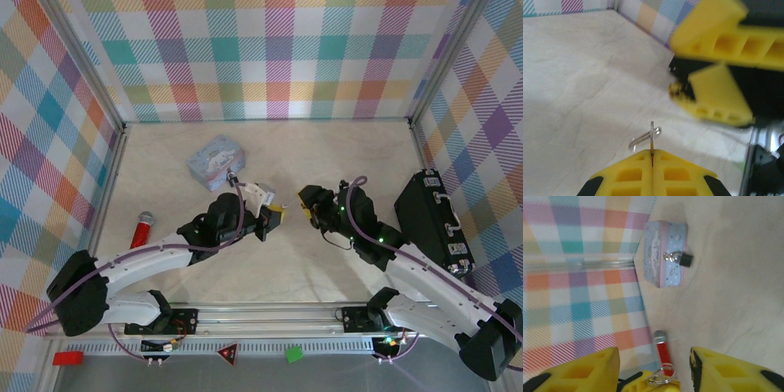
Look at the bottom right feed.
> How far should the hand move laterally to line up with the padlock located at (x=685, y=260)?
Right by 8.4 centimetres.
> Within 5 centimetres, is the end effector aimed at the pale blue tin located at (x=663, y=251)? (yes/no)
Yes.
> 82 centimetres forward along the gripper axis — would that still leave it short of the pale blue tin located at (x=663, y=251)? (yes/no)
No.
